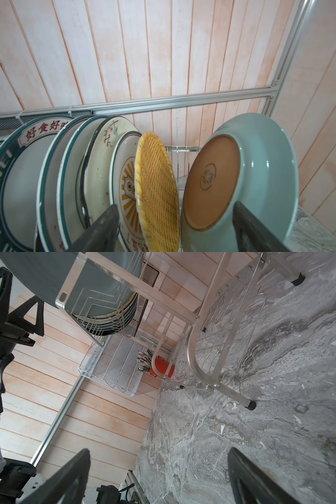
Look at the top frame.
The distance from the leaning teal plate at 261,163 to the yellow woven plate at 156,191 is 15.9 centimeters.
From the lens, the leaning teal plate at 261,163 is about 14.4 centimeters away.
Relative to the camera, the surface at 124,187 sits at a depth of 19.0 centimeters.
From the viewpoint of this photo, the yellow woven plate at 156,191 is 23.0 centimeters away.
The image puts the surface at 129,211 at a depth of 18.2 centimeters.
